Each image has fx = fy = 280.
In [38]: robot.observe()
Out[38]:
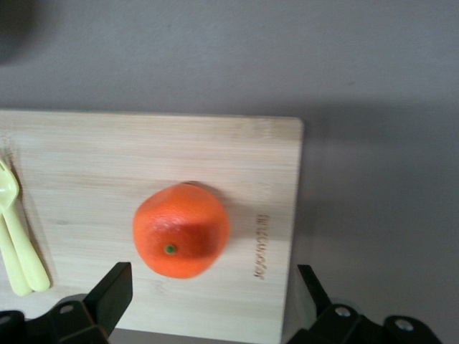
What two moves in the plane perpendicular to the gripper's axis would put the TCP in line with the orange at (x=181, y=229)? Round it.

left by 0.03 metres, then up by 0.02 metres

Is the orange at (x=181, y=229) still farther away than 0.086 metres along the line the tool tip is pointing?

no

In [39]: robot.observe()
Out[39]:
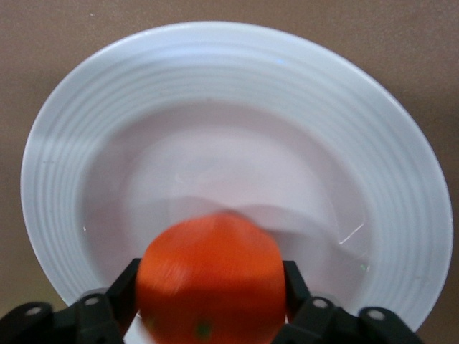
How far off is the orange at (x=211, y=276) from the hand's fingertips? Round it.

0.05 metres

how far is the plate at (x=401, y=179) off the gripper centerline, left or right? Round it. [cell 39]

right by 0.08 metres

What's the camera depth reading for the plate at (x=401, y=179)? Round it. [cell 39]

0.12 metres

